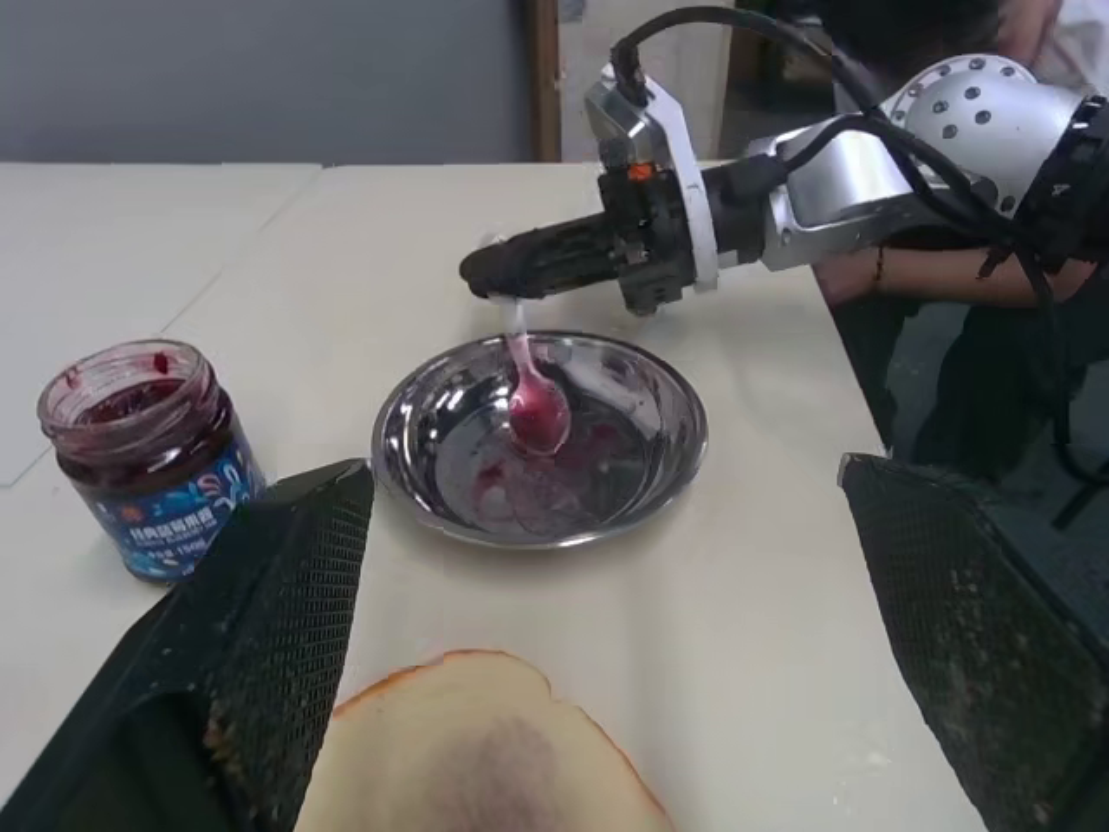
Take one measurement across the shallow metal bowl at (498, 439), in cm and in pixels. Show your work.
True size ≈ 13.5 cm
Edges: (375, 439), (706, 439)
Apparent size = 706 - 375 = 331 px
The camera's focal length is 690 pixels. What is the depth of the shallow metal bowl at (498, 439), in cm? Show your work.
Distance from the camera = focal length · true size / apparent size = 690 · 13.5 / 331 = 28.1 cm
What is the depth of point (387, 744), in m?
0.20
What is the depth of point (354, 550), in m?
0.09
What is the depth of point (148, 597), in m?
0.26
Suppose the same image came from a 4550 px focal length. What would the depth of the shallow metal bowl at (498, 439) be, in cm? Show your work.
Distance from the camera = focal length · true size / apparent size = 4550 · 13.5 / 331 = 185.6 cm
